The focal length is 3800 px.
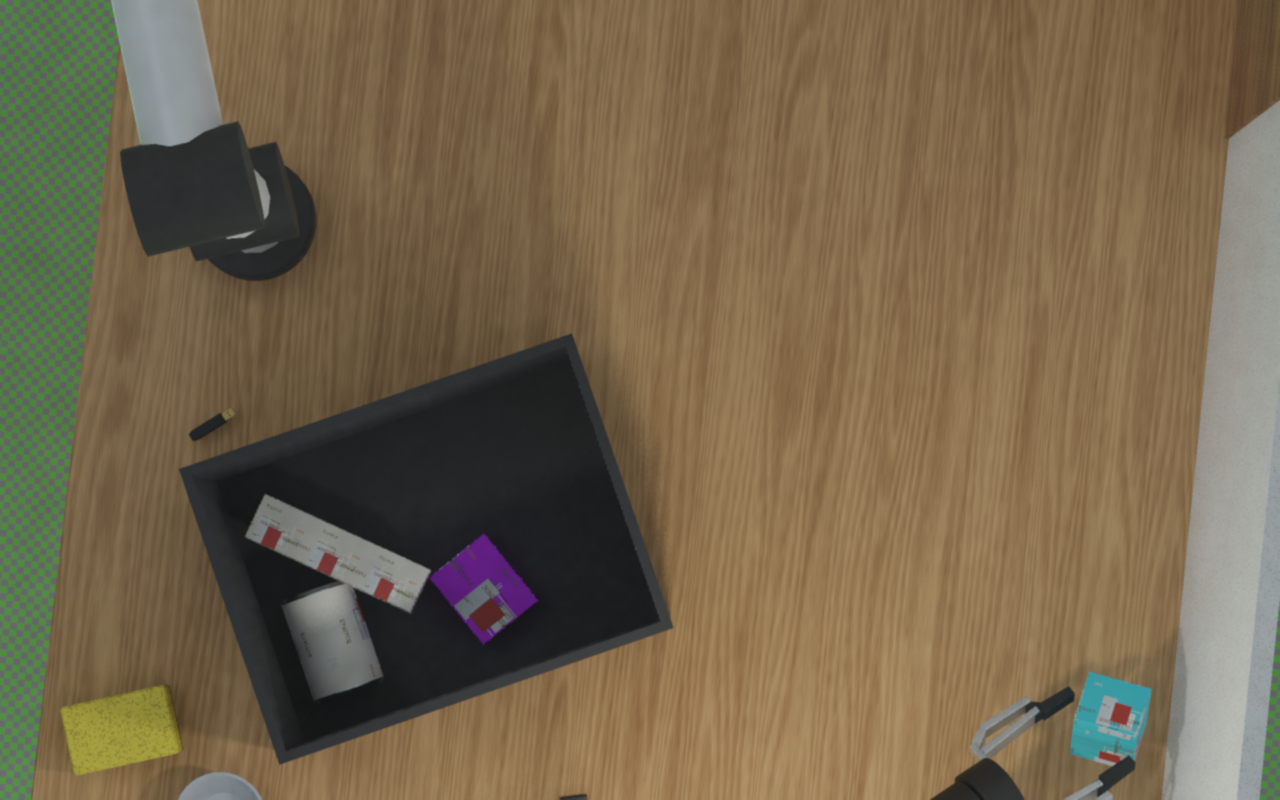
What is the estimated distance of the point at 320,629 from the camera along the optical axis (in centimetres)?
378.8

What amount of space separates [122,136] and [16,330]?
0.66 m

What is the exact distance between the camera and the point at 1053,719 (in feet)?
12.67

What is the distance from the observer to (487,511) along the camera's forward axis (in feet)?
12.69

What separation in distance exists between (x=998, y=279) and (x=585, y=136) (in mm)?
447

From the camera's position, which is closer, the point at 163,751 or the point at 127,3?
the point at 127,3

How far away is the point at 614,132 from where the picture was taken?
12.762 ft

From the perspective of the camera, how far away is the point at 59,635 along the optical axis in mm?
3864

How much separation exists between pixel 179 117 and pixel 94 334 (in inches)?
26.69

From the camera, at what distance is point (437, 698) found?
12.123ft

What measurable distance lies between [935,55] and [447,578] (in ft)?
2.40

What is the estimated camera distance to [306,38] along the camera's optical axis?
12.776 ft

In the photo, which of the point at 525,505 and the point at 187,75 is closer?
the point at 187,75

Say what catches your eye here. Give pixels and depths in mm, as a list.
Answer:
- can (332, 641): 3787 mm

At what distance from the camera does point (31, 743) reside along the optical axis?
4.46 meters

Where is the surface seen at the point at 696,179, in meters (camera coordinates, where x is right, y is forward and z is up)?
(0.058, 3.887, 0.226)

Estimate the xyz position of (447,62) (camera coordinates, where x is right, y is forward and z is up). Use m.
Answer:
(-0.197, 3.893, 0.346)
